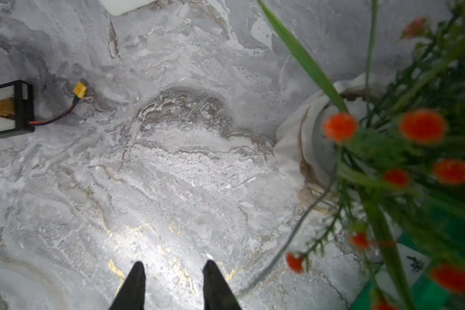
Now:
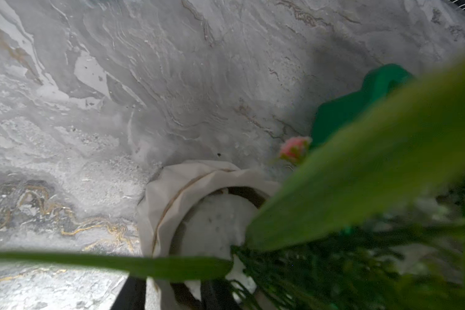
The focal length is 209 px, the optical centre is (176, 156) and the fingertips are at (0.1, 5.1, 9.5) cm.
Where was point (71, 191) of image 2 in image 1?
[232, 109]
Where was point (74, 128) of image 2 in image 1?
[242, 68]
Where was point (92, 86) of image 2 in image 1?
[260, 41]
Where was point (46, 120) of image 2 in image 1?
[226, 61]
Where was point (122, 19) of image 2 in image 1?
out of view
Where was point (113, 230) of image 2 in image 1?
[255, 142]
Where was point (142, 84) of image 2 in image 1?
[298, 40]
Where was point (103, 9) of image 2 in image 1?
out of view
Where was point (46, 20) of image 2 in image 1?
out of view
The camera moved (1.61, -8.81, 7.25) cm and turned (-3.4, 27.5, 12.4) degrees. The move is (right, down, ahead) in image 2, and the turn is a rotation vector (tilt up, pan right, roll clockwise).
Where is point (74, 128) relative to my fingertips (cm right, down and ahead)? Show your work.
In image 1: (242, 68)
Lens distortion: small, but non-square pixels can throw off triangulation
Depth ≈ 15.9 cm
Right of the camera = (x − centre x) × depth ÷ focal length = (74 − 176) × 15.9 ÷ 209 = -7.8 cm
Down from the camera = (y − centre y) × depth ÷ focal length = (128 − 156) × 15.9 ÷ 209 = -2.1 cm
Offset = (right, down, depth) − fingertips = (-7.8, -2.1, 15.9) − (0.1, 5.1, 9.5) = (-7.9, -7.2, 6.4) cm
Between the fingers? no
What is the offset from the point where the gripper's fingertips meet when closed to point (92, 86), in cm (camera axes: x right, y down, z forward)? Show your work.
In image 1: (260, 41)
Lens distortion: small, but non-square pixels can throw off triangulation
Depth ≈ 16.3 cm
Right of the camera ≈ -6.5 cm
Down from the camera ≈ -5.1 cm
Offset = (right, down, depth) − fingertips = (-6.5, -5.1, 16.3) − (0.1, 5.1, 9.5) = (-6.6, -10.2, 6.8) cm
Between the fingers? no
